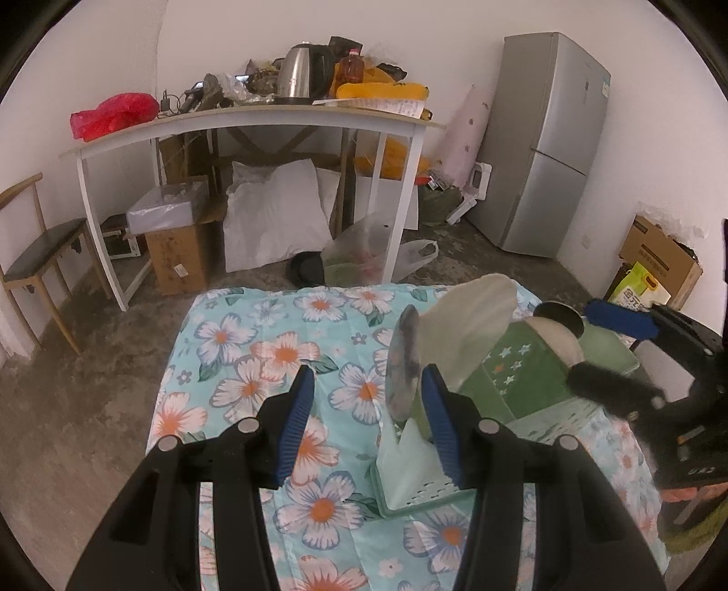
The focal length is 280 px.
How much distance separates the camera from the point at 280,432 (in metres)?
0.075

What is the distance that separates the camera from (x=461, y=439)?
2.78 inches

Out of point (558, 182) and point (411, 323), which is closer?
point (411, 323)

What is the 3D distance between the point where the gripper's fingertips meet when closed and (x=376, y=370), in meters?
0.151

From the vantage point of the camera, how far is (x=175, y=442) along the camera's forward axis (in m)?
0.062

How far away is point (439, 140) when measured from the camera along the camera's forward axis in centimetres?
171.1

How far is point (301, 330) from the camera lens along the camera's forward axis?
306 millimetres

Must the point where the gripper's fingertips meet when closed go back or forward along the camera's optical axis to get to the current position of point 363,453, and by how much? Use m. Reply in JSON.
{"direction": "forward", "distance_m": 0.080}

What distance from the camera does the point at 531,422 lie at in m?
0.110

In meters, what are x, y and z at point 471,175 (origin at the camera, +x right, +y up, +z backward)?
(0.779, 0.952, -1.777)

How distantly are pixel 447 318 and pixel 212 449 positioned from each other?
10.0cm

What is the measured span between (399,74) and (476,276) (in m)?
1.299

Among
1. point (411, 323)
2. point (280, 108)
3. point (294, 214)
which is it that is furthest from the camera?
point (294, 214)

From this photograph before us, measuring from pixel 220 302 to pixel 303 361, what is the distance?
139 millimetres

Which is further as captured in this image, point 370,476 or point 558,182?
point 558,182

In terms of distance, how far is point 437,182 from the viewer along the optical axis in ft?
5.314

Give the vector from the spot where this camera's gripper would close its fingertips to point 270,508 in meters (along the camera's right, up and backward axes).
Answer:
(-0.069, -0.113, -0.027)

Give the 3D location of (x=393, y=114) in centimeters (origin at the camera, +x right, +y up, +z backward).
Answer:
(6.8, 44.5, -53.8)

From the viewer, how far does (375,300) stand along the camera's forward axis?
0.365 meters

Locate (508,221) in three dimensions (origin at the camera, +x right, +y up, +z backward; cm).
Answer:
(92.5, 54.5, -157.5)

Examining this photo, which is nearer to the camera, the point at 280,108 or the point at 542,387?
the point at 542,387

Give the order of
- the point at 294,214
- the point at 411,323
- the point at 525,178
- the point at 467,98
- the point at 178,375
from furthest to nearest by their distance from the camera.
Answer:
1. the point at 467,98
2. the point at 525,178
3. the point at 294,214
4. the point at 178,375
5. the point at 411,323

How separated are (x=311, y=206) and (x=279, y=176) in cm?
21.2

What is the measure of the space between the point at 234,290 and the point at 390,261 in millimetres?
595

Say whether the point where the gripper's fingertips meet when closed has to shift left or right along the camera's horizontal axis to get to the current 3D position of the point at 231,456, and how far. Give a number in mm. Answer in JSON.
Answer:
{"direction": "left", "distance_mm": 35}

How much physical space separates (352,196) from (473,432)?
149.8cm

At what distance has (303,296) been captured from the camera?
0.353m
